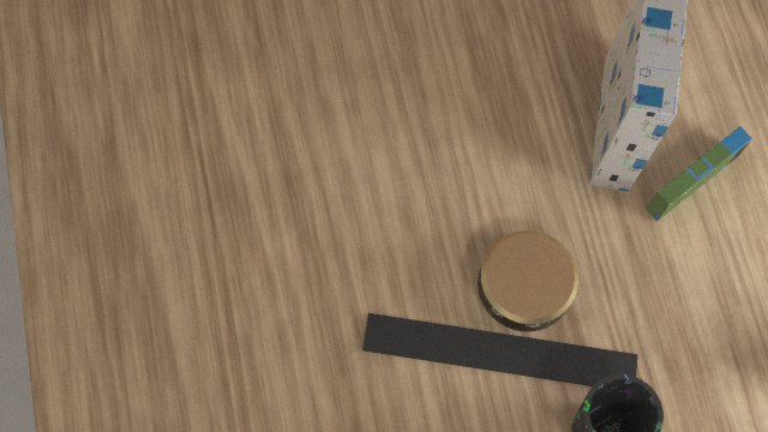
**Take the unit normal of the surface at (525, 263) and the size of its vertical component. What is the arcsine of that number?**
90°

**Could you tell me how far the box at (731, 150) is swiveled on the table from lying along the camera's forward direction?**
47°

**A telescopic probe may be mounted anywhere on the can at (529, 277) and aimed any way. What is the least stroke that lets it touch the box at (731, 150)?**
9.3 cm

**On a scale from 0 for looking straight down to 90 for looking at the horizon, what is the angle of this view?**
20°

